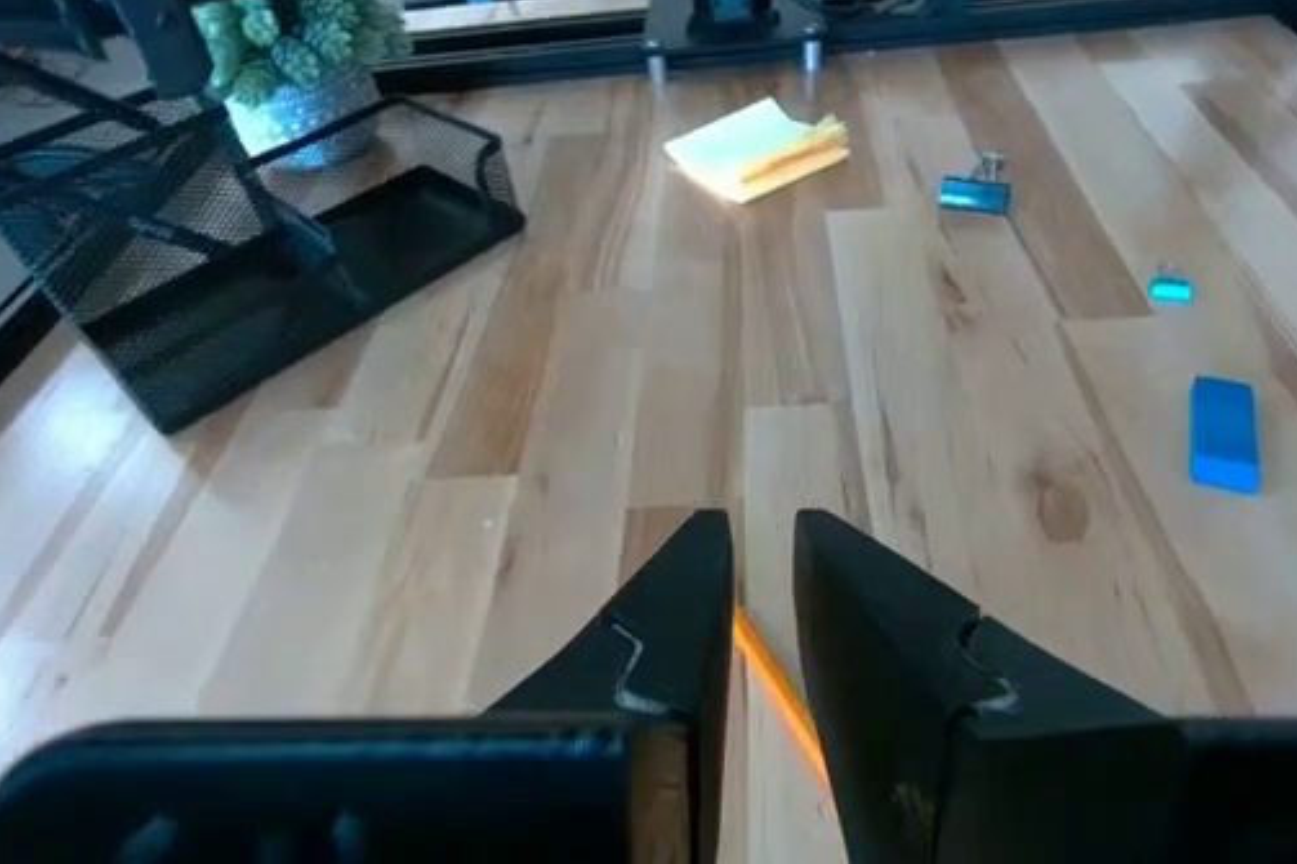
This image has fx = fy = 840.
### Which side should I shove the blue eraser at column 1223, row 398 from, right or left, so it slides out of the frame across the closer side edge?
a: left
b: right
a: left

### In a list sorted by increasing x-coordinate, would an object exactly at the image centre come before or after the blue eraser?
a: after
b: before
b: before

